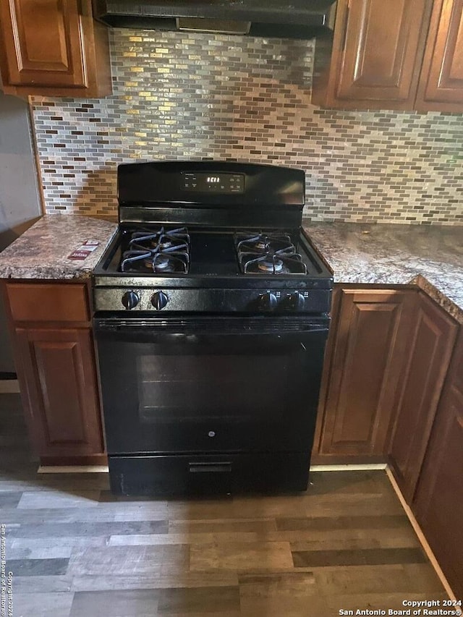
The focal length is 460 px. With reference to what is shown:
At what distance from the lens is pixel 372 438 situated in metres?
1.85

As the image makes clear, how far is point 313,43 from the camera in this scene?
1.80 m

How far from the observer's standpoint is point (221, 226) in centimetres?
190

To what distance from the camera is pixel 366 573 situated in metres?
1.55

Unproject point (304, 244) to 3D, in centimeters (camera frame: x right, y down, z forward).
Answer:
(29, -25, 181)

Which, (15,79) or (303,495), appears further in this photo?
(303,495)

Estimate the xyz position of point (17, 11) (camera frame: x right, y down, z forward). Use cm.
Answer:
(-68, -94, 146)

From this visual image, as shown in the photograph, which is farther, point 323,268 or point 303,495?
point 303,495

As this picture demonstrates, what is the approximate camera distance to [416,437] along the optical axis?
1640 millimetres

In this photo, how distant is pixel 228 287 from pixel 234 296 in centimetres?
4

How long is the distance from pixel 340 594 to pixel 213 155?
5.57ft

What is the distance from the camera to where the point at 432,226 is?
2109mm

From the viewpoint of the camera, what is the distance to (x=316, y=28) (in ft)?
5.35

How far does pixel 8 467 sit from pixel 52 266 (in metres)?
0.99

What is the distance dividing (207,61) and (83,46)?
51 centimetres

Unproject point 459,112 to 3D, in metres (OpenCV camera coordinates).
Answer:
(0.84, -0.72, 1.69)

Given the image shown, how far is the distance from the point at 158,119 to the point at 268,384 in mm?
1154

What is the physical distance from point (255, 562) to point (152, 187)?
1436 millimetres

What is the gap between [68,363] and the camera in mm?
1632

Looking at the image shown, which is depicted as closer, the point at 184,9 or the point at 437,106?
the point at 184,9

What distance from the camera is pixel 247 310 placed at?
1.49m
